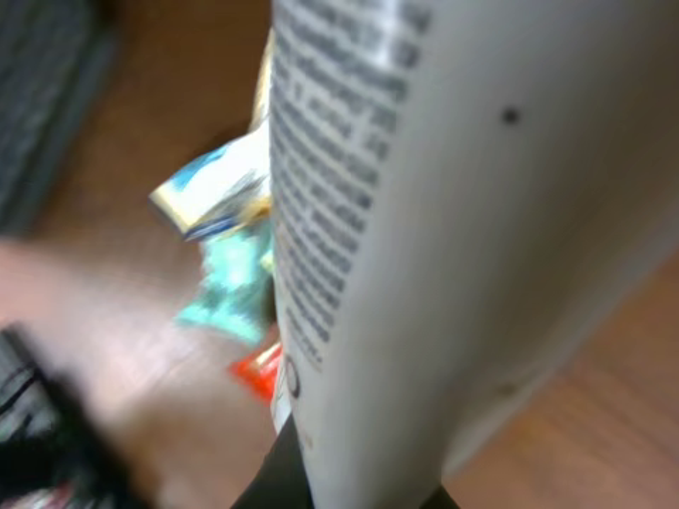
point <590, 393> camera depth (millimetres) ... 303
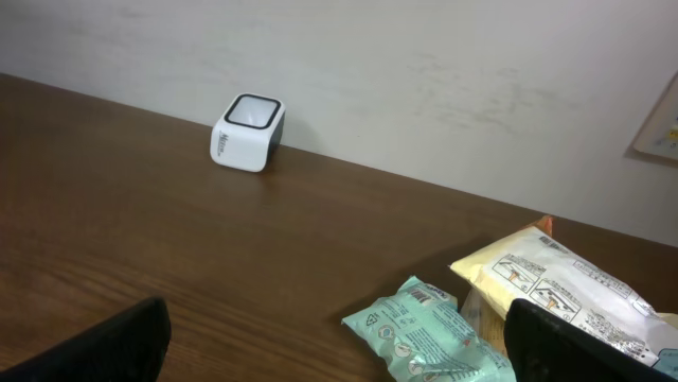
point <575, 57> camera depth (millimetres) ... 496
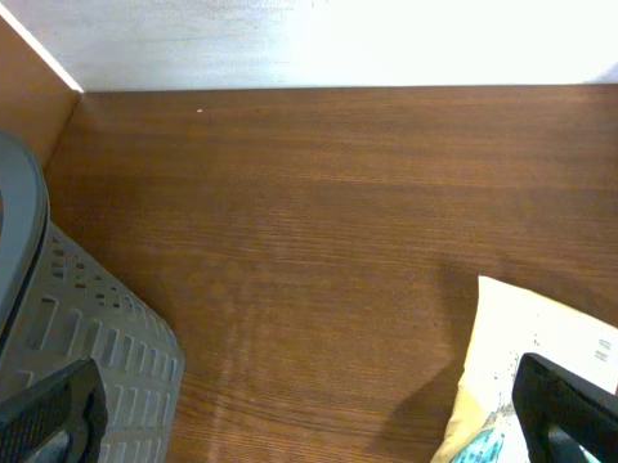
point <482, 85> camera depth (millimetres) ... 526
